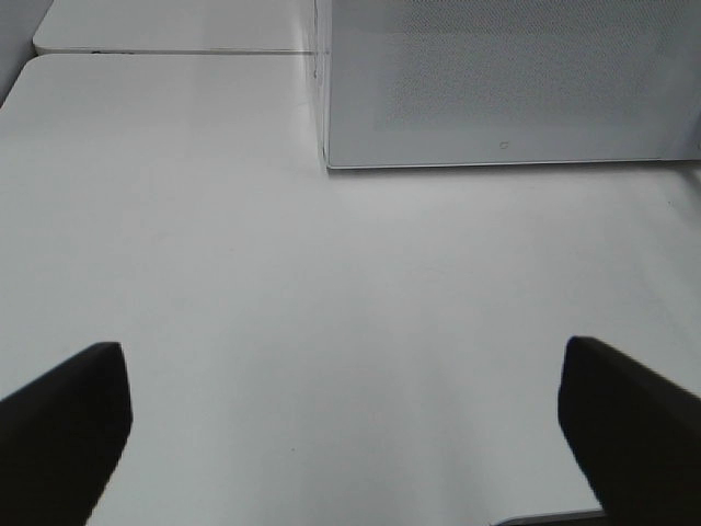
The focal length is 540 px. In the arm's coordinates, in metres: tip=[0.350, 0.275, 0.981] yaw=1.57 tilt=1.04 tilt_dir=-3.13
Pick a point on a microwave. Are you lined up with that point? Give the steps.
Microwave: pixel (505, 76)
Going straight down, the gripper lands: below the picture
Error right in the picture ≈ 0.133 m
Error up in the picture ≈ 0.346 m
Picture right, in the arm's axes = (cos(yaw), sin(yaw)) = (cos(1.57), sin(1.57)) = (0.001, 1.000)
Picture up, in the arm's axes = (-sin(yaw), cos(yaw)) = (-1.000, 0.001)
Move = error right × picture right + error up × picture up = 0.133 × (0.001, 1.000) + 0.346 × (-1.000, 0.001) = (-0.346, 0.133) m
Target = tip + move = (0.350, 0.275) + (-0.346, 0.133) = (0.004, 0.408) m
Distance to move = √((-0.346)² + 0.133²) = 0.371 m
Lined up (within 0.02 m)? 0.371 ≥ 0.02, so no
